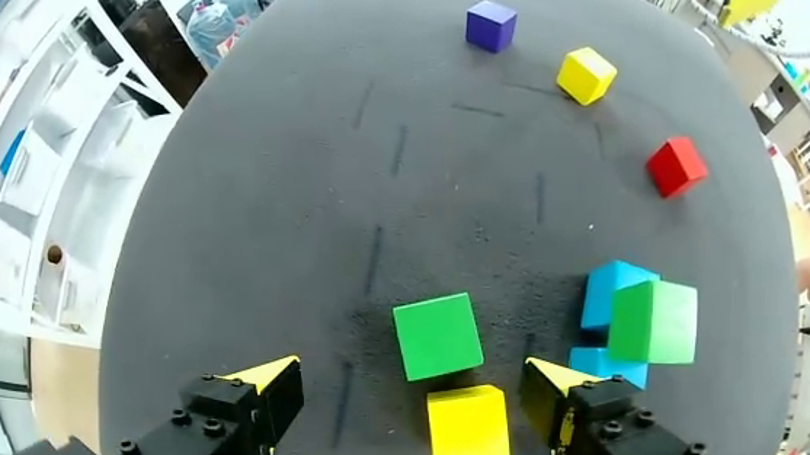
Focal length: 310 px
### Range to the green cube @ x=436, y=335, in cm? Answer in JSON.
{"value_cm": 11.3}

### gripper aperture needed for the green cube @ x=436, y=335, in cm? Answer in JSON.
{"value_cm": 3.1}

